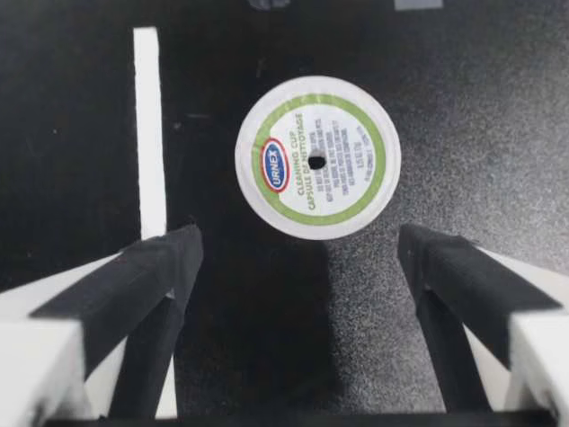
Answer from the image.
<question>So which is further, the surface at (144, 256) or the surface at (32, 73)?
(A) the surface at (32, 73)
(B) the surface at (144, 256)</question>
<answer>A</answer>
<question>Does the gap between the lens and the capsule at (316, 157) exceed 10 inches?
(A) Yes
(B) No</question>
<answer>B</answer>
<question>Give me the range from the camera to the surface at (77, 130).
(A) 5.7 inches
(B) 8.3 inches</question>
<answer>B</answer>
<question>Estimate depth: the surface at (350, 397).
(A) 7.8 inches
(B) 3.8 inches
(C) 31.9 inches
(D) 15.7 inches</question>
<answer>A</answer>
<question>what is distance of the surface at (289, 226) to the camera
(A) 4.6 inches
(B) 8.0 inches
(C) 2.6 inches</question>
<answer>B</answer>
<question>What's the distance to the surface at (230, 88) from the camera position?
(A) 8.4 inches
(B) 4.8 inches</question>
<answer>A</answer>
